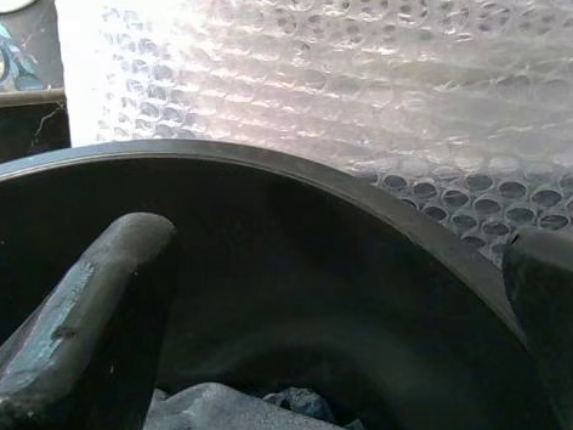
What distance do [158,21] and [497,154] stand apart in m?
0.120

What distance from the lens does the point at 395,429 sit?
23.0 cm

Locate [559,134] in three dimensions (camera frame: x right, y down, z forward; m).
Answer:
(0.082, -0.024, 0.144)

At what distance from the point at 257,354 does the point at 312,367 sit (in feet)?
0.103

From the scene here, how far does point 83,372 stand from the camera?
2.38 inches

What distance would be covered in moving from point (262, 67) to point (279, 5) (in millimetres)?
23

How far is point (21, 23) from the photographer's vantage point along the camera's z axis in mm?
541

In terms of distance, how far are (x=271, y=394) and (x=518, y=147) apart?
0.198 meters

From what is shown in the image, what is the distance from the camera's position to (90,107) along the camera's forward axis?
0.681 feet

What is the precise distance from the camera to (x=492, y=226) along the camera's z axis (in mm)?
178

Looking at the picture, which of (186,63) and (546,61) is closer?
(546,61)

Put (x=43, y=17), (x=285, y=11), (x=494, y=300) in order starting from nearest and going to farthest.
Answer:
(x=494, y=300) → (x=285, y=11) → (x=43, y=17)

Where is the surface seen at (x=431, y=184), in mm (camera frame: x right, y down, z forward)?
(53, -11, 176)

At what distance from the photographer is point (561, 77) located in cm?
13.3

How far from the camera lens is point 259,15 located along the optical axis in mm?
152

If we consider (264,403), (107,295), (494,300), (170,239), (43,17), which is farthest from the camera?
(43,17)

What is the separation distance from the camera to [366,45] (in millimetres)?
149

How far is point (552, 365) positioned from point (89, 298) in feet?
0.245

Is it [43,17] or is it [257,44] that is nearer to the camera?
[257,44]

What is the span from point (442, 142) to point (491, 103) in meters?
0.021

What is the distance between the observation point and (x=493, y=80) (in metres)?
0.141

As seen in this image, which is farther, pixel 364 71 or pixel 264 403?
pixel 264 403

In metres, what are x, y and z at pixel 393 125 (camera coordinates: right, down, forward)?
(0.037, -0.030, 0.166)
